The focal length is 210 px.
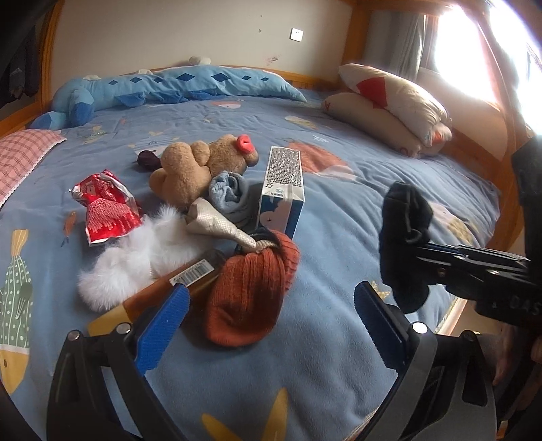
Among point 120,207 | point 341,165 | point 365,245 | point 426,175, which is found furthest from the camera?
point 426,175

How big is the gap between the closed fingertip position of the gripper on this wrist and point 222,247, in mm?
52

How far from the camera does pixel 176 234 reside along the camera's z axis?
142 millimetres

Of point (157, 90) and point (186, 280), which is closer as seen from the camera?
point (186, 280)

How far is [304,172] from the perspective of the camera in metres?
0.35

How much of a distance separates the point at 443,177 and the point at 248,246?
70.6cm

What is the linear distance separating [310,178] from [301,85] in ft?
4.06

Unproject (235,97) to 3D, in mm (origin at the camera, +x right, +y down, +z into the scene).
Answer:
(-181, -644, 889)

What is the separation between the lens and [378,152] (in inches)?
21.68

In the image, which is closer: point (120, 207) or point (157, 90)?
point (120, 207)

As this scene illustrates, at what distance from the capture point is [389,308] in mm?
81

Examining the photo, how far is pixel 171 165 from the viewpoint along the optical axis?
0.17 m

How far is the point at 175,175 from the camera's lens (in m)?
0.18

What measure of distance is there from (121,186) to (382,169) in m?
0.48

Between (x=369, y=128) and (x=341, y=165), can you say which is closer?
(x=341, y=165)

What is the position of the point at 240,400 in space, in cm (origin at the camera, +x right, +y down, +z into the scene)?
(-2.0, 11.3, 9.9)

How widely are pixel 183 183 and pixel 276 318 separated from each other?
0.14m

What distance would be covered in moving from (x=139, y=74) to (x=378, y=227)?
1141 millimetres

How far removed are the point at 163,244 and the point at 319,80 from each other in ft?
5.13

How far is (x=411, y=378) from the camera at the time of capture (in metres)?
0.04

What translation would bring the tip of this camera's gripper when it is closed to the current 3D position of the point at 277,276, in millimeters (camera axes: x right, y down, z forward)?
(4, -2, 6)

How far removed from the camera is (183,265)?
0.456ft

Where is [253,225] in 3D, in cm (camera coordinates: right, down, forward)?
(-1.9, -0.1, 21.2)

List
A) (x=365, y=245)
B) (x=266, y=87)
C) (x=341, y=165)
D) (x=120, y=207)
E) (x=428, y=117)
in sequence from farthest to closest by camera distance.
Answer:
(x=266, y=87) → (x=428, y=117) → (x=341, y=165) → (x=365, y=245) → (x=120, y=207)

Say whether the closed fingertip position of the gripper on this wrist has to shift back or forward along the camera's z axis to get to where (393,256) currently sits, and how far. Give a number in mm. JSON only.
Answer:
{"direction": "back", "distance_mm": 24}

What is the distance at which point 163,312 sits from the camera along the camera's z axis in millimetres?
80

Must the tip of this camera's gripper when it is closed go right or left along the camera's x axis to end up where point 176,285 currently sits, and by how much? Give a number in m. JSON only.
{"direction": "left", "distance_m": 0.051}
